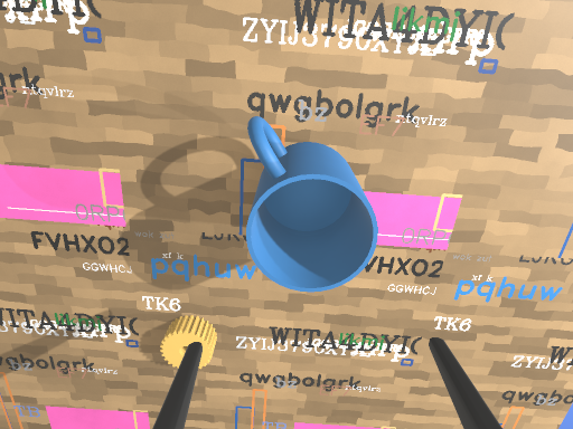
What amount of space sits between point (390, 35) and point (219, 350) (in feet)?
1.098

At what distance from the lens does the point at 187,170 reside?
30.0 cm

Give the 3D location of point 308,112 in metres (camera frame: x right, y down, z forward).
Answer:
(0.017, -0.081, 0.280)

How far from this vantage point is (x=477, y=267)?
0.333 metres

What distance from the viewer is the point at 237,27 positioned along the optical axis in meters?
0.257

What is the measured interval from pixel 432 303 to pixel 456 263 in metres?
0.048

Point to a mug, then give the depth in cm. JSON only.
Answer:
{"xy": [307, 215], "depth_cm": 31.0}

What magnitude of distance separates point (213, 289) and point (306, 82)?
211 mm

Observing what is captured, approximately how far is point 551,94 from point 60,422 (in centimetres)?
60.7

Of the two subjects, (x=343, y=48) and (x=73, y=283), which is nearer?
(x=343, y=48)

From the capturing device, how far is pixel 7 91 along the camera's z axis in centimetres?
27.8

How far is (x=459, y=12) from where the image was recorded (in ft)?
0.824

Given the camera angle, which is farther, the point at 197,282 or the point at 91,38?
the point at 197,282

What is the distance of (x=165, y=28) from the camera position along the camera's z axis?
10.17 inches

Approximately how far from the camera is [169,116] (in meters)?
0.283

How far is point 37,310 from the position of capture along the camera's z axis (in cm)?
36.2

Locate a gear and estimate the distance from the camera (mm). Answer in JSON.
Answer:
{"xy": [185, 335], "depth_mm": 341}

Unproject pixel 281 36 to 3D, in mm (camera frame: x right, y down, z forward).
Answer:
(-4, -130, 259)

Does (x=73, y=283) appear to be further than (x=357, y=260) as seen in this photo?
Yes
